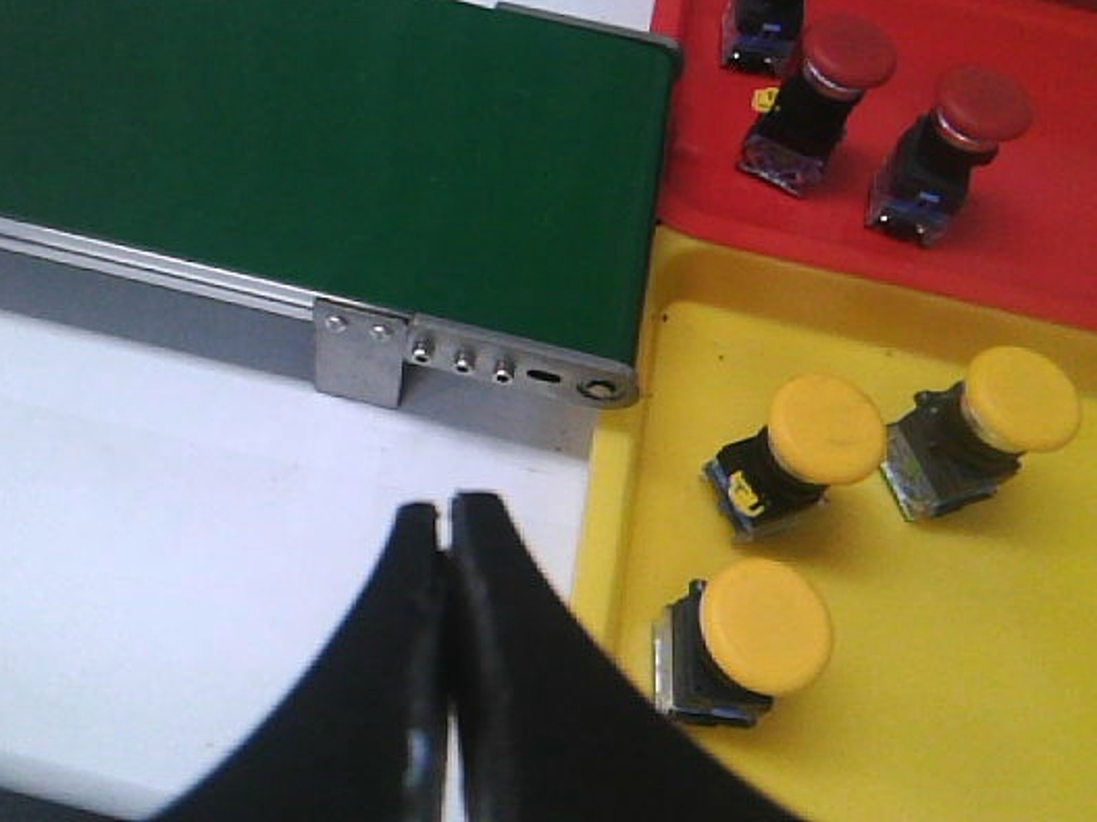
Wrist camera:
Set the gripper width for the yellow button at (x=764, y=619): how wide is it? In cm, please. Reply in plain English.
The yellow button at (x=764, y=619) has a width of 3.6 cm.

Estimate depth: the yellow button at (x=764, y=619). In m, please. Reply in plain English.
The yellow button at (x=764, y=619) sits 0.294 m from the camera.

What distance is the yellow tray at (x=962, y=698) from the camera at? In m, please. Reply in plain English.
The yellow tray at (x=962, y=698) has a depth from the camera of 0.361 m.

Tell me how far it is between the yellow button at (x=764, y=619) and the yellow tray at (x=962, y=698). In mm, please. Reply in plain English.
From the yellow button at (x=764, y=619) to the yellow tray at (x=962, y=698) it is 122 mm.

